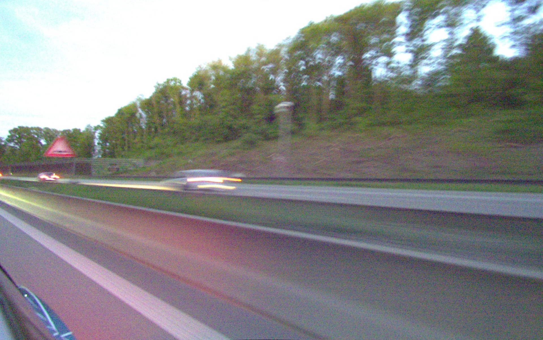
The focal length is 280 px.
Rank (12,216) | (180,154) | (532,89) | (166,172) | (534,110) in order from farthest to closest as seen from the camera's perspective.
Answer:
(180,154) → (166,172) → (532,89) → (534,110) → (12,216)

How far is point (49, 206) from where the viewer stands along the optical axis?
9.08 meters

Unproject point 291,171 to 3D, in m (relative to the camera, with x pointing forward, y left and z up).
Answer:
(40.31, -3.39, -0.40)

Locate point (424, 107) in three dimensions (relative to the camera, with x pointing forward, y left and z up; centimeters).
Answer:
(4085, -2270, 869)

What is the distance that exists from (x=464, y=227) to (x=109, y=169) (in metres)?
77.7

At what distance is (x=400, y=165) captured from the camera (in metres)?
31.7

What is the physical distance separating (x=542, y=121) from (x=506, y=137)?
133 inches

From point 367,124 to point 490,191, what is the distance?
33.2 metres

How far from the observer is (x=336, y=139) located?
4734cm

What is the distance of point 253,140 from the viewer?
58249 millimetres

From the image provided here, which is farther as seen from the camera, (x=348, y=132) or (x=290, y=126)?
(x=290, y=126)

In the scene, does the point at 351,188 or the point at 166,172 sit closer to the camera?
the point at 351,188

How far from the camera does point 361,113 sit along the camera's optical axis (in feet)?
169

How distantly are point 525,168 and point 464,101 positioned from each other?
2444cm

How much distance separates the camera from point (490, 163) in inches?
1068

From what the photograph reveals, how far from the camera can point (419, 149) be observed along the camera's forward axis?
34927mm

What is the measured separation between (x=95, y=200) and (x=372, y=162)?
108ft

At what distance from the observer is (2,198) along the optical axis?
15.3 metres

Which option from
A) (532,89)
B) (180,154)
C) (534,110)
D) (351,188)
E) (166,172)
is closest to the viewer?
(351,188)

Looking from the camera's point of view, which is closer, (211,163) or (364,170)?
(364,170)

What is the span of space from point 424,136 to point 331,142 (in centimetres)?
1371

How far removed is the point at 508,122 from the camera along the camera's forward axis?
109 feet

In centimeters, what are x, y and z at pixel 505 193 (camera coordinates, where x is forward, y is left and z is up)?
(1481, -1253, -126)
